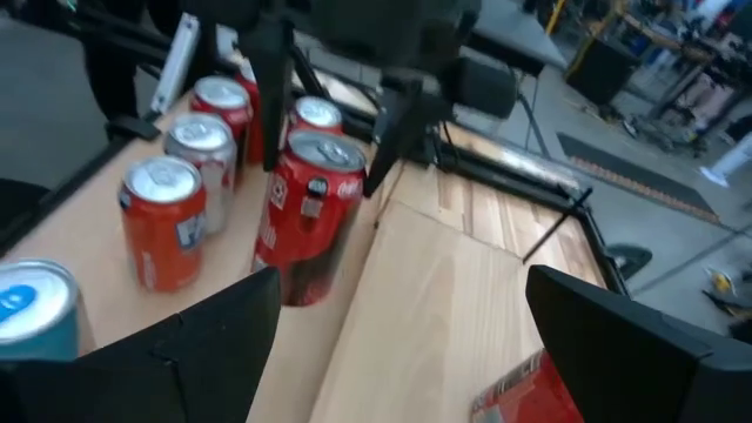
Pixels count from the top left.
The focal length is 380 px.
If the cola can at <243, 81> were put where the silver-blue can at <38, 283> is and the silver-blue can at <38, 283> where the cola can at <243, 81> is, would the silver-blue can at <38, 283> be moving toward the camera?
no
Reading the image from its right edge, does the silver-blue can at <38, 283> come later than the red can at <162, 193>?
yes
If both were identical tools, which would look smaller to this wrist camera, the cola can at <243, 81> or the red-and-silver can at <314, 193>?
the cola can
Ranked by vertical place in the image, with rank 1 nearest the top edge, which of the cola can at <243, 81> or the red can at <162, 193> has the higher-numbered rank?
the red can
To grab the red can at <162, 193>, should the gripper move toward the left or right side of the image?
left
Which half of the picture would contain the cola can at <243, 81>, right or left, after a flip that keeps the top and bottom edges where they are?
right
